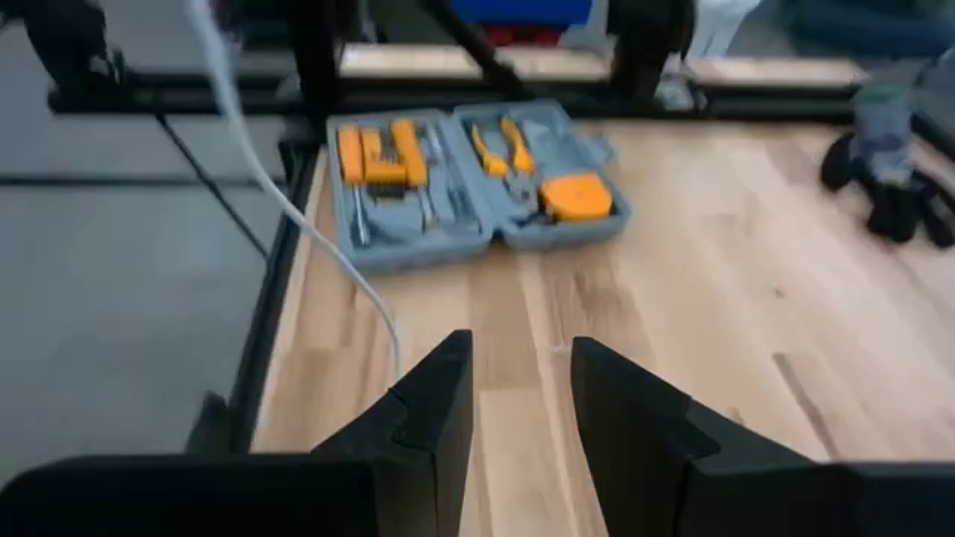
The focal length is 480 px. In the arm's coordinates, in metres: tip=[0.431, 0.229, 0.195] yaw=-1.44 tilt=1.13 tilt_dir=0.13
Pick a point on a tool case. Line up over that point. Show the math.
Tool case: pixel (475, 215)
Where the gripper would land: below the picture
Gap right in the picture ≈ -0.015 m
Gap up in the picture ≈ 0.253 m
Picture right, in the arm's axes = (cos(yaw), sin(yaw)) = (cos(-1.44), sin(-1.44)) = (0.130, -0.991)
Picture up, in the arm's axes = (-sin(yaw), cos(yaw)) = (0.991, 0.130)
Move = gap right × picture right + gap up × picture up = -0.015 × (0.130, -0.991) + 0.253 × (0.991, 0.130) = (0.249, 0.048) m
New position = tip + move = (0.431, 0.229) + (0.249, 0.048) = (0.680, 0.277) m
Distance to move = √(0.249² + 0.048²) = 0.254 m
Lined up already (within 0.02 m)? 0.254 ≥ 0.02, so no
